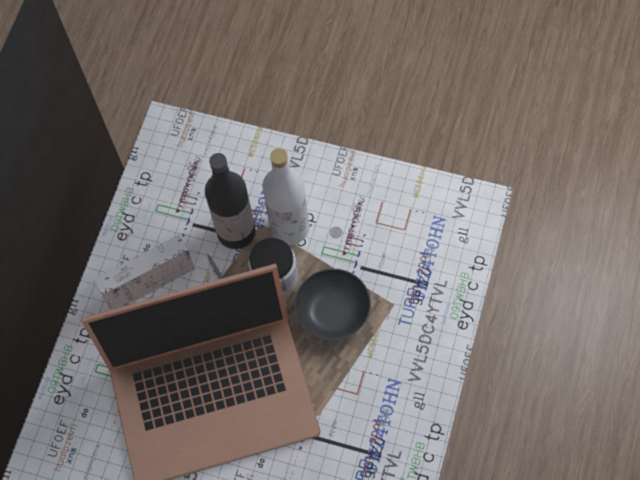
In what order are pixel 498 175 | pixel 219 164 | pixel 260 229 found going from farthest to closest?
pixel 498 175
pixel 260 229
pixel 219 164

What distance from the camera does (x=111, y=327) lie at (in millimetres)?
2045

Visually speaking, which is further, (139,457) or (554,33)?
(554,33)

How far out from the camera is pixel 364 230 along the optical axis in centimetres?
228.6

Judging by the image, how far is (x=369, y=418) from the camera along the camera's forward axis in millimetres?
2140

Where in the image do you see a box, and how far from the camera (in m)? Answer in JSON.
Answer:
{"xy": [145, 273], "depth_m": 2.170}

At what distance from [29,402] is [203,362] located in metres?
0.59

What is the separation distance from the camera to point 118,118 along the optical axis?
10.249ft

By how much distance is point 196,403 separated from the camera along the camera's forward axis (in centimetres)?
215.0

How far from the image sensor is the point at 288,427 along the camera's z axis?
6.979 ft

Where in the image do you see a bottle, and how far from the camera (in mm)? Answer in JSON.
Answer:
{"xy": [229, 205], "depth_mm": 2106}

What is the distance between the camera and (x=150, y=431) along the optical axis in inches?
84.03

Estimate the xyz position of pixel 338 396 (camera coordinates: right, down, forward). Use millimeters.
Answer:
(34, 285, 2159)

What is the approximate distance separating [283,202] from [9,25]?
1485 mm

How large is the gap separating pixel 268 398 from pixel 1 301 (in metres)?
0.57

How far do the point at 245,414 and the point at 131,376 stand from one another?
0.22 m

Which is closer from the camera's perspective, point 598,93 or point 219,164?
point 219,164

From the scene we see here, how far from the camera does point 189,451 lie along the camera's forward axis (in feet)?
6.95

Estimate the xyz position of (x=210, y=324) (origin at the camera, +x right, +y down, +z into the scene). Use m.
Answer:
(-0.197, 0.152, 2.137)
